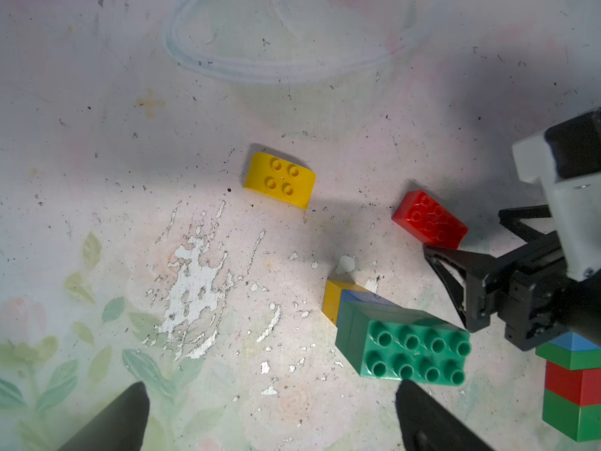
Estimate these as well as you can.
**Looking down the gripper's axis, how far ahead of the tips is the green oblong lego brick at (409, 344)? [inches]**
1.6 in forward.

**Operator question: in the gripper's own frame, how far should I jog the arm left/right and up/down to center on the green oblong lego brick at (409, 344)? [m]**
It's 0.077 m right and 0.024 m down in the gripper's frame.

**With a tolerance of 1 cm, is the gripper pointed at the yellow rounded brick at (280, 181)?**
no

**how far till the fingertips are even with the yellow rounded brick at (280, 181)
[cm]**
15.9 cm in the pointing direction.

